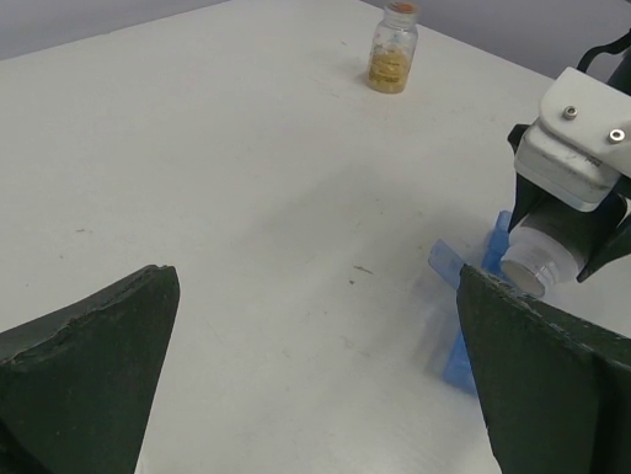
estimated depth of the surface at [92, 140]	44.8 cm
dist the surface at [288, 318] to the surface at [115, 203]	17.7 cm
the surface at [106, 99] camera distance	49.9 cm
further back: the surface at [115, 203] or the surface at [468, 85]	the surface at [468, 85]
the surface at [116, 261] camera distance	35.0 cm
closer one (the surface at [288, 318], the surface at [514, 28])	the surface at [288, 318]
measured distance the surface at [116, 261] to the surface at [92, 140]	15.9 cm
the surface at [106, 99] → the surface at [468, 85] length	43.8 cm
